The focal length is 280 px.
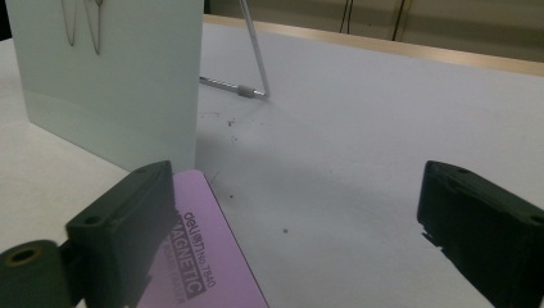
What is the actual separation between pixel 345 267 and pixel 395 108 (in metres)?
0.180

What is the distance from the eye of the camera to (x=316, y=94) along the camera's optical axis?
29.9cm

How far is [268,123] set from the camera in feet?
0.859

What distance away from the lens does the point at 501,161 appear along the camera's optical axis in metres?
0.218

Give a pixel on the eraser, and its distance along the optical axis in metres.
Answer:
(205, 256), 0.135 metres

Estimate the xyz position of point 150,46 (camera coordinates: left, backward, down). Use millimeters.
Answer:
(74, -171, -66)

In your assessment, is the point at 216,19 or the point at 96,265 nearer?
the point at 96,265

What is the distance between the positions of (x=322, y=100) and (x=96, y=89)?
0.662ft

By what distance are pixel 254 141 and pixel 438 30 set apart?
1394 millimetres

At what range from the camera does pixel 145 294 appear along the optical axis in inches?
4.84

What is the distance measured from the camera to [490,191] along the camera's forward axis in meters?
0.072

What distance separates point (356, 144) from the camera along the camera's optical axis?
0.236 metres

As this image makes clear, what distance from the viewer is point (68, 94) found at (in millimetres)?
229

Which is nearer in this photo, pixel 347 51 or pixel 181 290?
pixel 181 290

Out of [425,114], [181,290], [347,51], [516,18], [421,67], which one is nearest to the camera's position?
[181,290]

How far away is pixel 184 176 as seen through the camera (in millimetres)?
176

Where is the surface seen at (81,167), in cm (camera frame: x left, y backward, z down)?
(15.5, -22.5, 1.1)

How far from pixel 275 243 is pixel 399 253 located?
73mm
